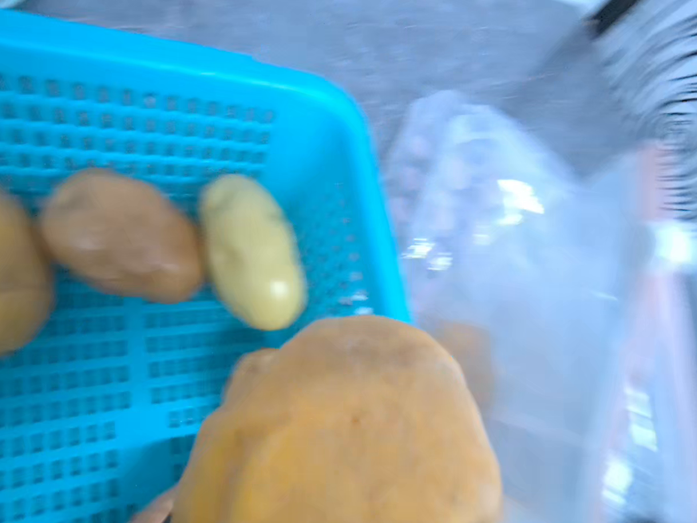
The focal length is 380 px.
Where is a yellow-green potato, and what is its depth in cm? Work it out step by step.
Pixel: (255, 267)
Endpoints: (207, 263), (295, 241)
Apparent size = sqrt((295 - 207)^2 + (263 - 241)^2) = 91 px
Actual size ≈ 5.4 cm
Depth = focal length * actual size / apparent size = 380 * 5.4 / 91 = 22.5 cm
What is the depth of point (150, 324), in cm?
25.1
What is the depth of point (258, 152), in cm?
23.7
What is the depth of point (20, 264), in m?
0.187
